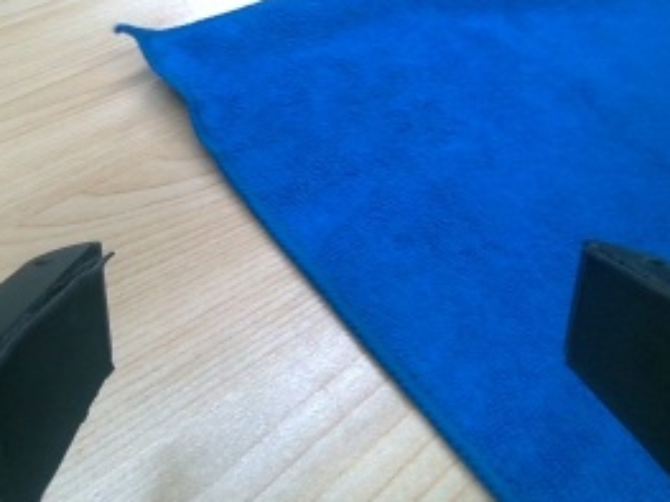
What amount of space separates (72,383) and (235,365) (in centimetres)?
8.3

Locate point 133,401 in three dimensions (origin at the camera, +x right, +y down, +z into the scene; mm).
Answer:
(-57, 42, 151)

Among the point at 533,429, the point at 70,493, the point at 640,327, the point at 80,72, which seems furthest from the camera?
the point at 80,72

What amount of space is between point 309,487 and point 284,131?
12.8 centimetres

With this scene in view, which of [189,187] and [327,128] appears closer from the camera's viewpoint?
[189,187]

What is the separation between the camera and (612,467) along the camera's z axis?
0.537 feet

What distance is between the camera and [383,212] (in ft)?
0.654

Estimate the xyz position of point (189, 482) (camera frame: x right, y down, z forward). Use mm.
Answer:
(-38, 61, 143)

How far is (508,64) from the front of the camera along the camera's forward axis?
0.834ft

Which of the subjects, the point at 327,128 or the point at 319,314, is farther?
the point at 327,128

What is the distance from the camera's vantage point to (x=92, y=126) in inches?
7.96

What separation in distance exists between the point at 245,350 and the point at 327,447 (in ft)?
0.119

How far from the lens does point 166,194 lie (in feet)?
0.625

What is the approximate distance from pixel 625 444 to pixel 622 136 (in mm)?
130

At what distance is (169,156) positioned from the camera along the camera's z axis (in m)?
0.200

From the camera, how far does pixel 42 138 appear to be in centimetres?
19.5

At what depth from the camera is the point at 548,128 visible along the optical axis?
0.235m
